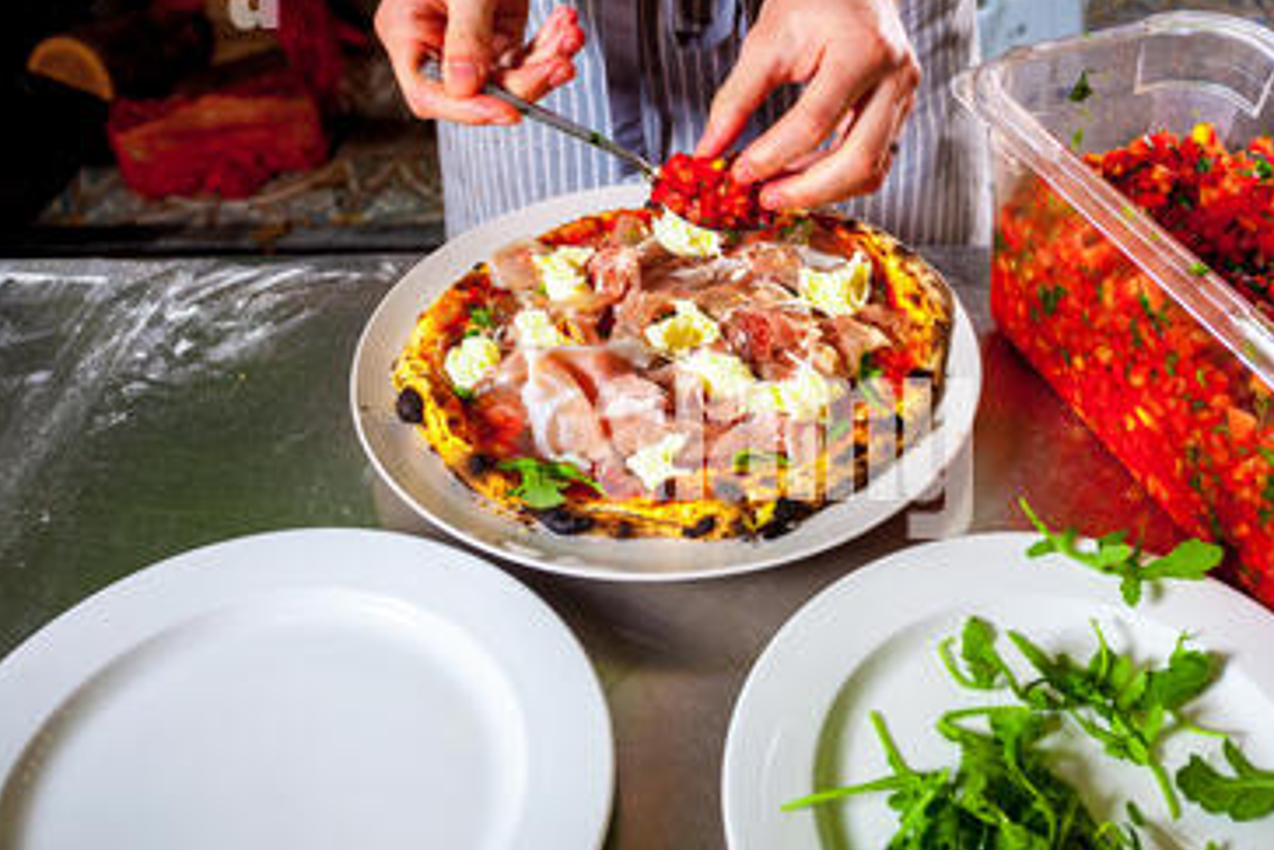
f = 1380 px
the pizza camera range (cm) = 70.2
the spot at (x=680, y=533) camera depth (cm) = 63.9
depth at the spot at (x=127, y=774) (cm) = 59.6
